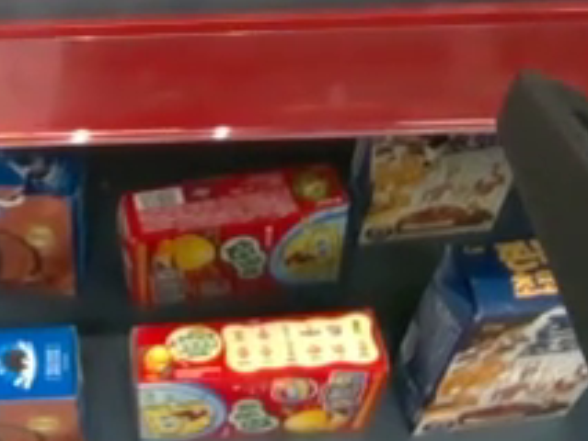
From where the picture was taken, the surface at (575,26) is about 11.1 inches away.
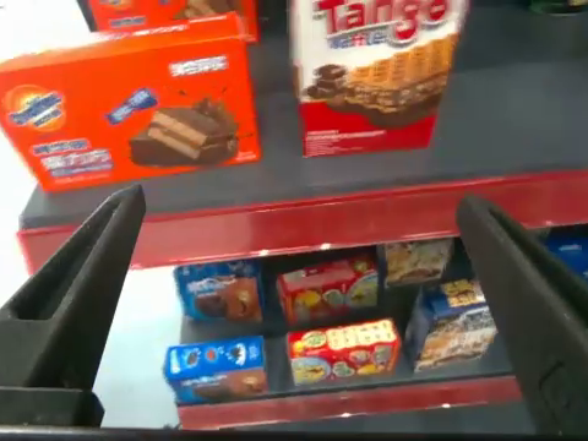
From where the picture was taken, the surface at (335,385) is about 21.1 inches away.
